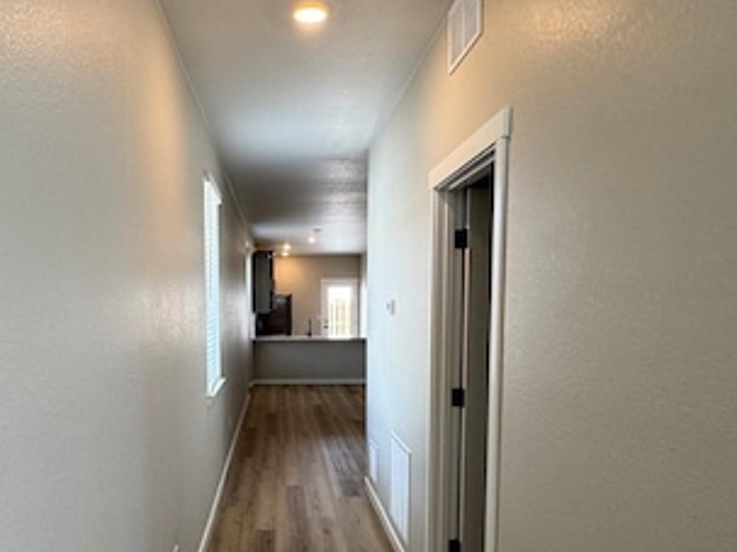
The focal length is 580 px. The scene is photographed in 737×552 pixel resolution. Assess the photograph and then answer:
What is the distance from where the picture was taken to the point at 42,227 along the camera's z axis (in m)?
1.07

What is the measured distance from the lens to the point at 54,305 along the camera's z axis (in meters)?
1.11

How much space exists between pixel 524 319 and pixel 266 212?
620 centimetres

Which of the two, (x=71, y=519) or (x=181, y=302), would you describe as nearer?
(x=71, y=519)

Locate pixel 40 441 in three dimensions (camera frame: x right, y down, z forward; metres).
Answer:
(-0.64, 0.32, 1.00)

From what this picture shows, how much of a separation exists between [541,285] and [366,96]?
218cm

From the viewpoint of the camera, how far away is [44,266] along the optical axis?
107 centimetres

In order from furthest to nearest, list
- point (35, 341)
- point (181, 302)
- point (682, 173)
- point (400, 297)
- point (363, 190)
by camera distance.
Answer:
point (363, 190) > point (400, 297) > point (181, 302) > point (682, 173) > point (35, 341)

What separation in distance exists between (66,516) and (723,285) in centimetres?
130

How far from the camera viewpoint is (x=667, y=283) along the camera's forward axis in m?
1.21

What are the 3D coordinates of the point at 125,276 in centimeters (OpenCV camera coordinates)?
(-75, 0, 168)

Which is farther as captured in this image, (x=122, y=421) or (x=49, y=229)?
(x=122, y=421)

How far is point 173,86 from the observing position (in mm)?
2637

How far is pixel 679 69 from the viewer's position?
4.00 ft

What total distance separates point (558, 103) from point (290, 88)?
6.59 ft

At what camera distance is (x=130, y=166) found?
1804mm

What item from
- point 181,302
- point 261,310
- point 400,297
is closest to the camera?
point 181,302

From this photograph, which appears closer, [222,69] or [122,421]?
[122,421]

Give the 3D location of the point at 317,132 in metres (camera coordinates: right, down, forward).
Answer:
(-0.42, -0.96, 4.27)

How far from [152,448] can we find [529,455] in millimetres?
1253

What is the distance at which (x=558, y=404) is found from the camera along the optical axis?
1.59 m

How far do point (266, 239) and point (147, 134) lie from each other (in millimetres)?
8598

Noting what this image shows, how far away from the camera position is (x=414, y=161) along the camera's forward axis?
127 inches
